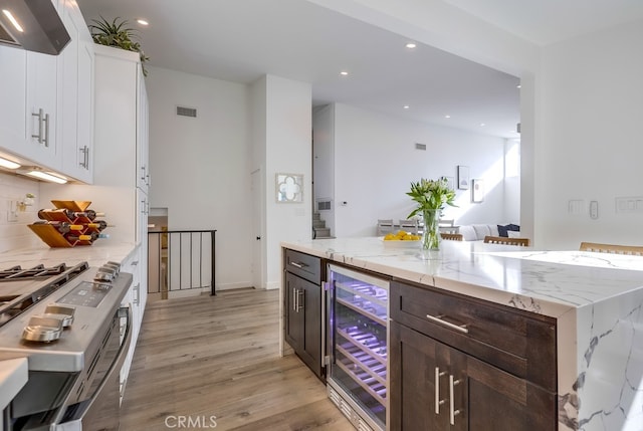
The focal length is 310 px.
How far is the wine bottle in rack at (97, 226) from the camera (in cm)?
234.2
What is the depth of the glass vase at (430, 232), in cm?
184.3
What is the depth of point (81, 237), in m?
2.159
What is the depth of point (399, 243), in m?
2.156
